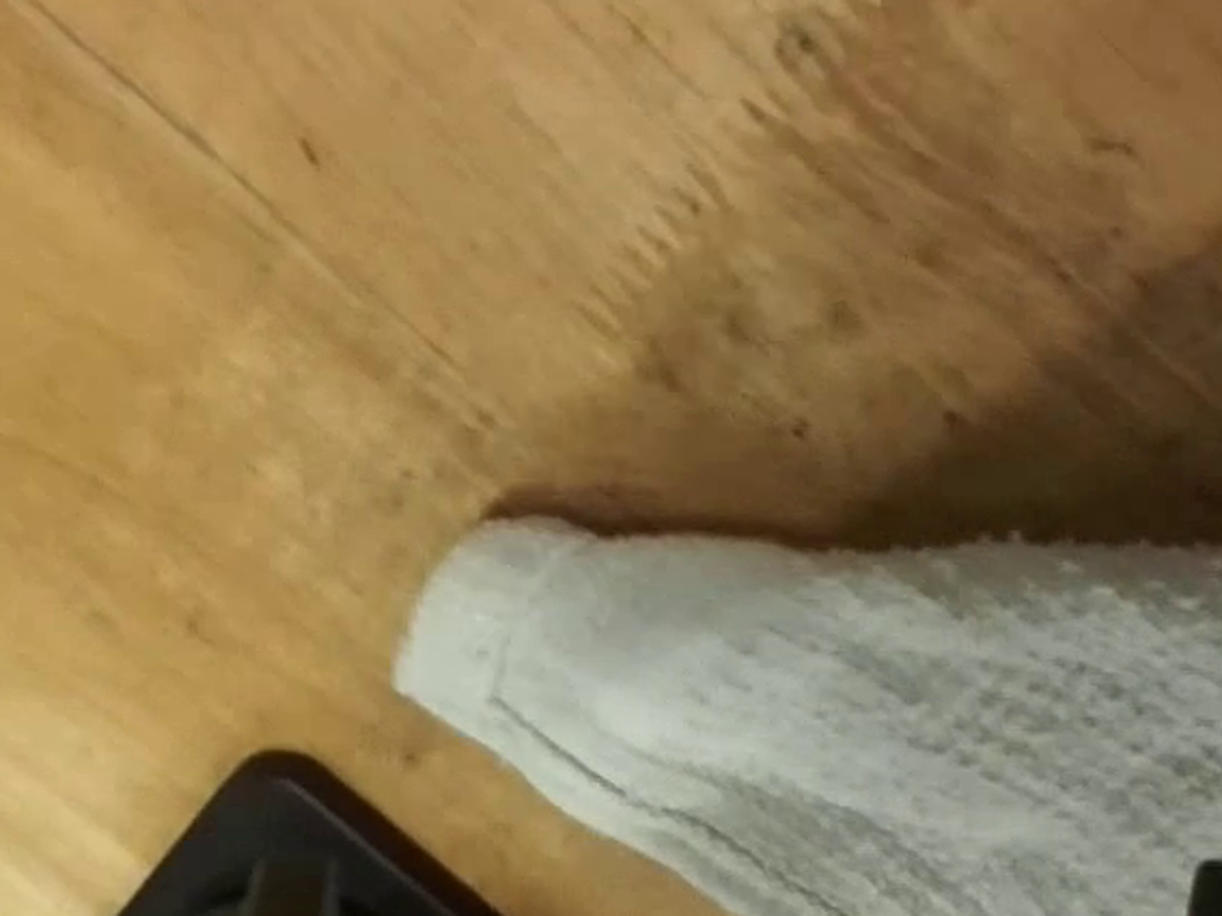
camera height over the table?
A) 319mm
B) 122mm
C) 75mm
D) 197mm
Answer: D)
